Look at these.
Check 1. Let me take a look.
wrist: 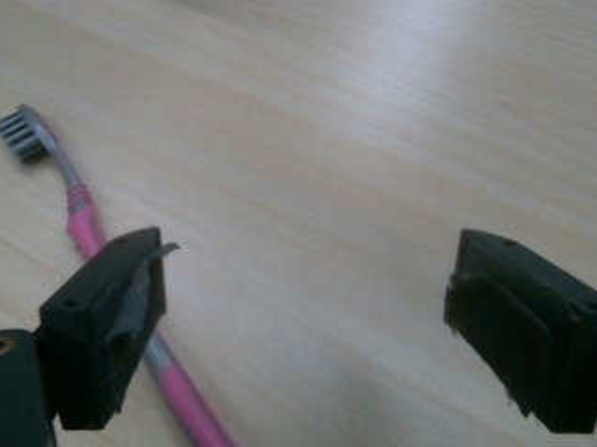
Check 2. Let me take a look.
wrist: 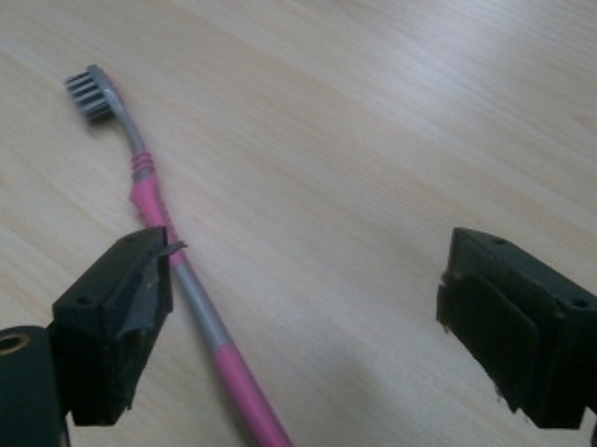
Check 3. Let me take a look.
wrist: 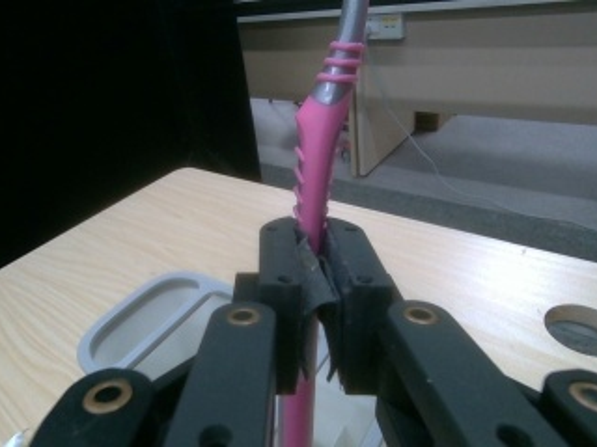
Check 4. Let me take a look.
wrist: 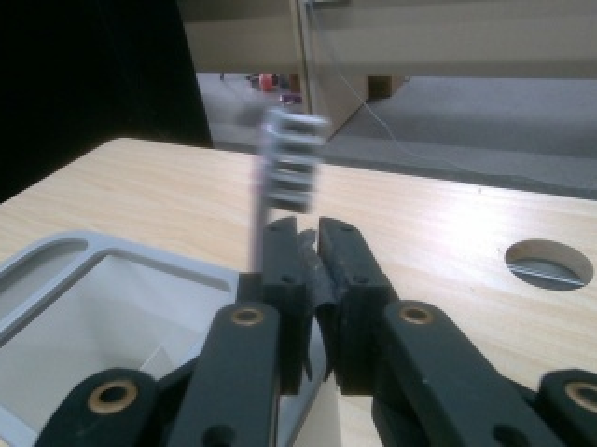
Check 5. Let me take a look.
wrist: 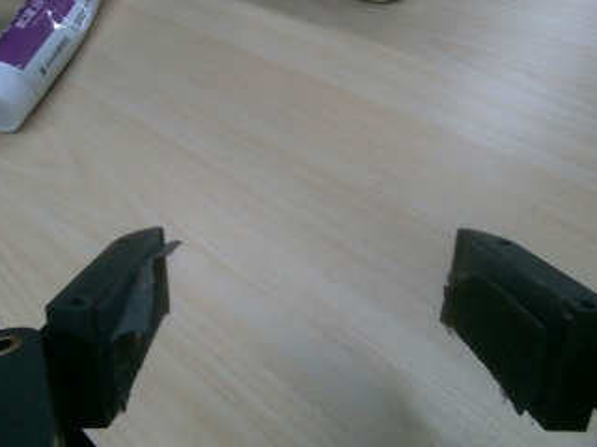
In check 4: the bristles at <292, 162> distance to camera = 101 mm
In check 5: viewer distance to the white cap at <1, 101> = 192 mm
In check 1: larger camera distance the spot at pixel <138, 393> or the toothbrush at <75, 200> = The toothbrush at <75, 200>
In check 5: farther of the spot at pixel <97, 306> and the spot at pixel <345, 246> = The spot at pixel <345, 246>
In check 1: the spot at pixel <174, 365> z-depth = 126 mm
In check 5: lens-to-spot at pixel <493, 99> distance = 214 mm
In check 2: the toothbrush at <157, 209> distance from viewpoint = 148 mm
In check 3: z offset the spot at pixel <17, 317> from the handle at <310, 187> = 289 mm
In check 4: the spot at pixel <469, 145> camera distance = 1690 mm
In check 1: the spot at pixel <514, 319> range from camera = 77 mm
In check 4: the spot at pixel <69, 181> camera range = 483 mm
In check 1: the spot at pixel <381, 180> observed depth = 183 mm
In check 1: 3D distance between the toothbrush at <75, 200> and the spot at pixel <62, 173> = 19 mm
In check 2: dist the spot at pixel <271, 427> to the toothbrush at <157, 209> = 84 mm
